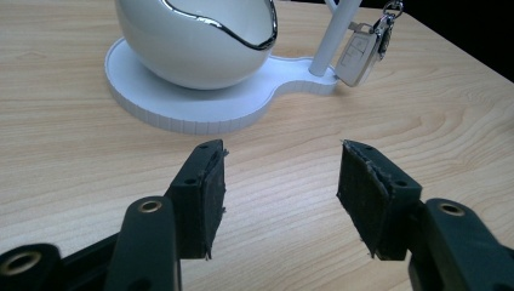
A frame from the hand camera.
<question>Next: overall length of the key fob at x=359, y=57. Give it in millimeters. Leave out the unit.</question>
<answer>59</answer>
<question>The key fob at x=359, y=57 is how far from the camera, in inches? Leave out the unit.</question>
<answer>11.2</answer>
